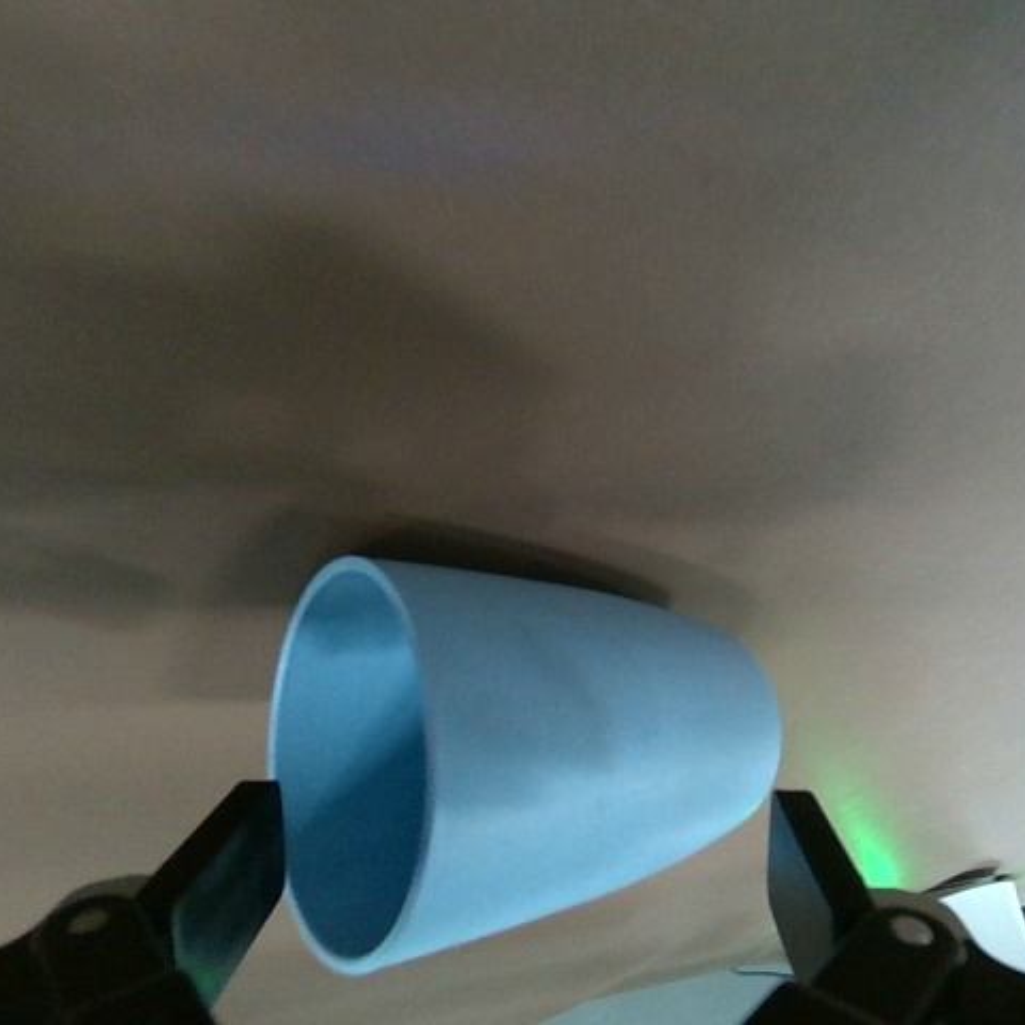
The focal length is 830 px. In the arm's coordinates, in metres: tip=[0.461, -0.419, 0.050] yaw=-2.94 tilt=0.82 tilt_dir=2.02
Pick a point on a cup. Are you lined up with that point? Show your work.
Cup: pixel (498, 748)
Going straight down, the gripper lands at: (527, 834)
Error right in the picture ≈ -0.002 m
Error up in the picture ≈ 0.034 m
Picture right, in the arm's axes = (cos(yaw), sin(yaw)) = (cos(-2.94), sin(-2.94)) = (-0.980, -0.200)
Picture up, in the arm's axes = (-sin(yaw), cos(yaw)) = (0.200, -0.980)
Move = error right × picture right + error up × picture up = -0.002 × (-0.980, -0.200) + 0.034 × (0.200, -0.980) = (0.009, -0.033) m
Target = tip + move = (0.461, -0.419) + (0.009, -0.033) = (0.470, -0.452) m
Length of the move = √(0.009² + (-0.033)²) = 0.034 m
Lined up (within 0.02 m)? 0.034 ≥ 0.02, so no
